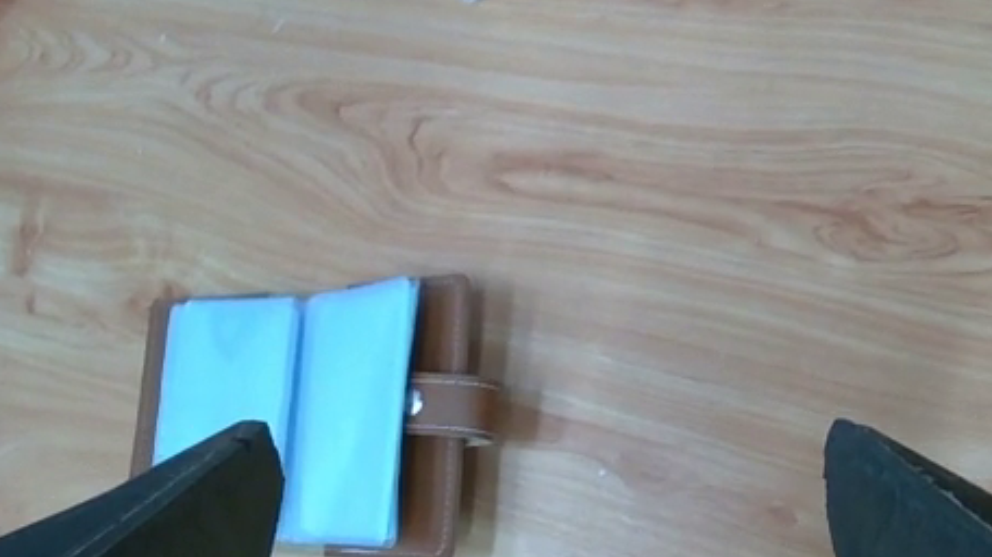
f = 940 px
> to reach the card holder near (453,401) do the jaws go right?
nope
